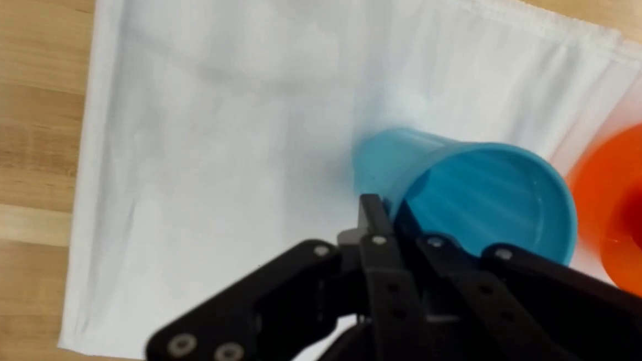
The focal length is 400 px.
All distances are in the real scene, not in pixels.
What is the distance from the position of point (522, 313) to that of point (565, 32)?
22.0 centimetres

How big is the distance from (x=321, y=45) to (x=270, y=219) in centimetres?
11.7

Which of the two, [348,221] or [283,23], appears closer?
[283,23]

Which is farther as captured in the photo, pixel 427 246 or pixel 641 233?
pixel 641 233

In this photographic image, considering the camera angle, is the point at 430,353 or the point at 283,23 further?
the point at 283,23

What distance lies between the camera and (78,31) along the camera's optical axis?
0.218m

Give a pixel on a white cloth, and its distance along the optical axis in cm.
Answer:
(208,163), 25.3 cm

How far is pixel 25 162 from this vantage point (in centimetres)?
24.2

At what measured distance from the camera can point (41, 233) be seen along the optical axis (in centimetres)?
26.0

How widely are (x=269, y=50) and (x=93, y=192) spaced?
0.142 m

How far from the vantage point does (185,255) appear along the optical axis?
0.906ft

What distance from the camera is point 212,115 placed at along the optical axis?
242mm

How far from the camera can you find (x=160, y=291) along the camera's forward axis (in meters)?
0.285

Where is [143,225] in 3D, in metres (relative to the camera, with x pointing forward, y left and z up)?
(0.264, 0.117, -0.030)

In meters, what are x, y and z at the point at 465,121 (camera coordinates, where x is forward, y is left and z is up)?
(0.259, -0.092, 0.037)

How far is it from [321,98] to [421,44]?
0.218 feet

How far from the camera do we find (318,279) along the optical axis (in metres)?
0.113

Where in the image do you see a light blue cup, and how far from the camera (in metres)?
(489,195), 0.206 metres

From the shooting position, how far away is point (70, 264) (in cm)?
27.0
